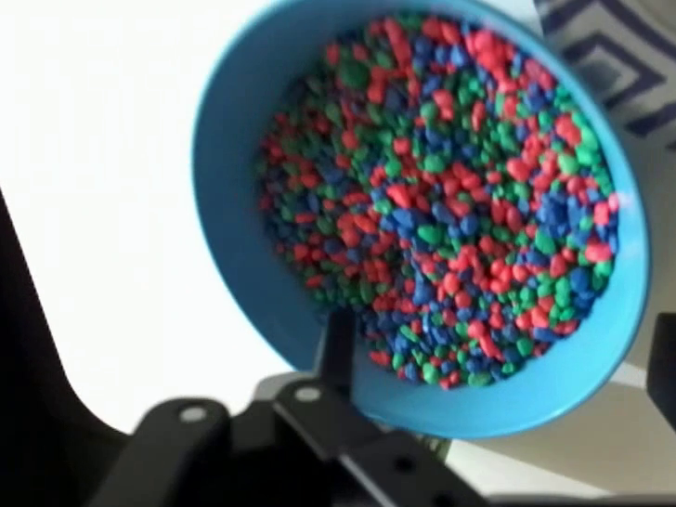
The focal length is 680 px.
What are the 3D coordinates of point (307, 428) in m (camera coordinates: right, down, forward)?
(-0.005, 0.028, 0.109)

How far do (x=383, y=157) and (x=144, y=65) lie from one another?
155 mm

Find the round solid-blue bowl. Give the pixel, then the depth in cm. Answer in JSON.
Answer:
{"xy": [233, 182], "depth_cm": 29.4}

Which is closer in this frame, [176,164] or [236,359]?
[176,164]

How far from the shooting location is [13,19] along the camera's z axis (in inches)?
15.20

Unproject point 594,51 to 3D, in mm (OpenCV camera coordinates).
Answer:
(84, -66, 221)

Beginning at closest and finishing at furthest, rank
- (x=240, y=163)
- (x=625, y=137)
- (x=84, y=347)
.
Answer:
(x=625, y=137)
(x=240, y=163)
(x=84, y=347)

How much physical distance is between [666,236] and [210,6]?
222 millimetres

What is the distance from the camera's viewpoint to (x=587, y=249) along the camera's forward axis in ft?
0.798

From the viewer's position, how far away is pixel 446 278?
0.921ft

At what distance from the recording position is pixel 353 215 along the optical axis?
0.288 metres

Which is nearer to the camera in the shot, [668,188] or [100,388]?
[668,188]

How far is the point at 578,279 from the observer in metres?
0.248

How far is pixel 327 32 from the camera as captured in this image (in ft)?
0.829

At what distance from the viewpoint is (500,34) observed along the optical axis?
8.79 inches

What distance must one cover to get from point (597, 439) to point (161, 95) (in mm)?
282

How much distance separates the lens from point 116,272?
0.456m

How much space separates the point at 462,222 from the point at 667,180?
0.078 meters
